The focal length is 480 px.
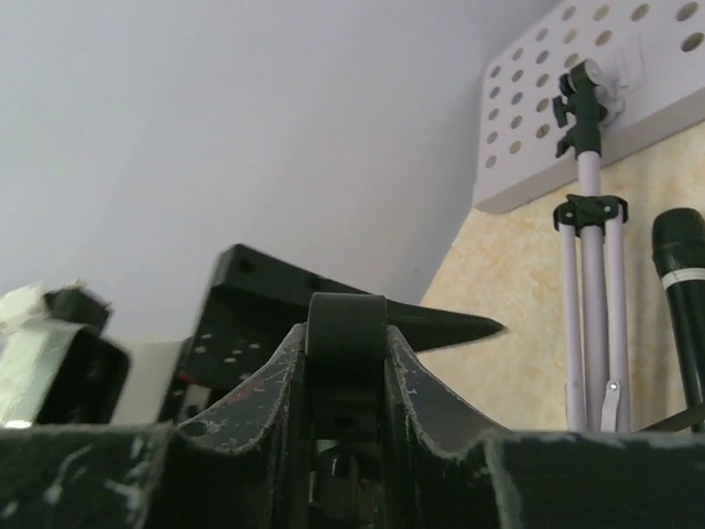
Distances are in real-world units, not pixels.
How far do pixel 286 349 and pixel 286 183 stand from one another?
1.957 ft

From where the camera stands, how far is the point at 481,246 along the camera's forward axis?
667 millimetres

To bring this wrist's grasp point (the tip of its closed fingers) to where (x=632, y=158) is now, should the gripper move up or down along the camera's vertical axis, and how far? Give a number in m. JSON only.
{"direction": "up", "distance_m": 0.137}

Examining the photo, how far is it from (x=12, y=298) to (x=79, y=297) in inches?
0.97

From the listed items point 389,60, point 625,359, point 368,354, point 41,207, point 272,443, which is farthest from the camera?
point 389,60

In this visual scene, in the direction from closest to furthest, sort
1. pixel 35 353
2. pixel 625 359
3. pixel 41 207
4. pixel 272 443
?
pixel 272 443
pixel 35 353
pixel 625 359
pixel 41 207

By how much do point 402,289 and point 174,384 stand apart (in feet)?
2.037

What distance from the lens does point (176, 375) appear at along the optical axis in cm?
19.5

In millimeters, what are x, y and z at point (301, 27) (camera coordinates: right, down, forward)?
(-70, -324, 650)

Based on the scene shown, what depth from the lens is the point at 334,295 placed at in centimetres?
12.6

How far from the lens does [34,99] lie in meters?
0.573

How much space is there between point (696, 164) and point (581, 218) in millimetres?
133

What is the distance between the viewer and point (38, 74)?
1.864 ft

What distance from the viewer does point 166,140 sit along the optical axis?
24.76 inches

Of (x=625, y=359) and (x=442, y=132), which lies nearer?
(x=625, y=359)

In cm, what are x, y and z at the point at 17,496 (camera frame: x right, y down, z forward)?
(-2.1, 1.5, 3.0)

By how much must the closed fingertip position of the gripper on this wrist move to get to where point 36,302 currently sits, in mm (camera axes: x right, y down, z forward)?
(-114, -8, 26)

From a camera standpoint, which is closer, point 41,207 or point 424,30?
point 41,207

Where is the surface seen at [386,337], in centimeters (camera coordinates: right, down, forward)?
(0.8, 1.8, 11.9)

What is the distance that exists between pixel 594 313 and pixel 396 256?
41.0 centimetres

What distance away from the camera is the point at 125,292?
655 mm

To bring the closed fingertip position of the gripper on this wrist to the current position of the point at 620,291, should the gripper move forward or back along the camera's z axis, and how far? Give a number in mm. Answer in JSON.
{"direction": "forward", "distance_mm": 235}

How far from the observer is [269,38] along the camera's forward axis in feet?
2.103

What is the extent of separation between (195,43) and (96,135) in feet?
0.561

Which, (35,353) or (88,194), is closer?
(35,353)

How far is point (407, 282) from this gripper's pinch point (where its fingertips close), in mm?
653

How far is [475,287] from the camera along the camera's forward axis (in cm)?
64.2
